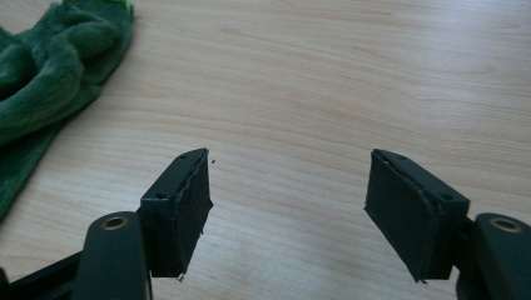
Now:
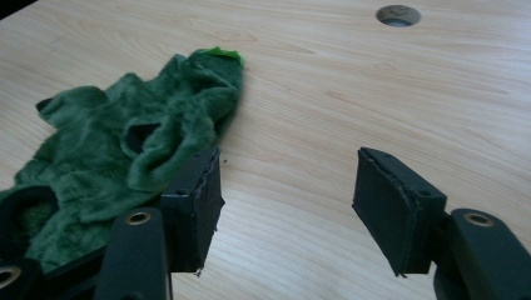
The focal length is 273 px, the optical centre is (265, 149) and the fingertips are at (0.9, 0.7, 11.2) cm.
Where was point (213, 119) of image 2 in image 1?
[78, 48]
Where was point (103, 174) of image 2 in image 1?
out of view
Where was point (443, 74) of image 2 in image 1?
[336, 4]
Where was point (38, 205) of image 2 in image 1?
out of view
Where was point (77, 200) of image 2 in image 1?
out of view
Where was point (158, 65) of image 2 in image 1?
[35, 20]
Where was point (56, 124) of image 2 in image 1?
out of view
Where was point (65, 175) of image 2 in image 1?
out of view
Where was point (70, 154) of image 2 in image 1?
out of view
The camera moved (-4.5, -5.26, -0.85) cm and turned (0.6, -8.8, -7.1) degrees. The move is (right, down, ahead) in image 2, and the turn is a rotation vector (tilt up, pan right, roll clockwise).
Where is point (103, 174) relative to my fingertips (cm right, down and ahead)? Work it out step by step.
Same point in image 1: out of view, so can't triangulate
Estimated depth: about 19.9 cm
Right of the camera = (x - centre x) * depth / focal length = (103 - 265) * 19.9 / 273 = -11.8 cm
Down from the camera = (y - centre y) * depth / focal length = (174 - 149) * 19.9 / 273 = 1.8 cm
From the fingertips = (right, down, depth) - fingertips = (-11.8, 1.8, 19.9) - (0.9, 0.7, 11.2) = (-12.7, 1.1, 8.7) cm
Between the fingers? no
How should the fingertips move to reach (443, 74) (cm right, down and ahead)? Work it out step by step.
Same point in image 1: (336, 4)
Lens distortion: small
Without the rotation = (336, 4) rotated by (-0.6, 8.8, 7.1) degrees = (401, 12)
Parallax in y = 12 - 74 = -62 px
Pixels from centre = 12 - 149 = -137 px
Depth = (focal length * move down - pixels from centre * move ahead) / parallax = (273 * (-5.26) - (-137) * (-0.85)) / (-62) = (-1435.98 - 116.45) / (-62) = -1552.43 / (-62) = 25.0 cm
Right of the camera: about 16.6 cm
Down from the camera: about -6.9 cm
From the fingertips = (right, down, depth) - fingertips = (16.6, -6.9, 25.0) - (0.9, 0.7, 11.2) = (15.7, -7.6, 13.8) cm
Between the fingers? no
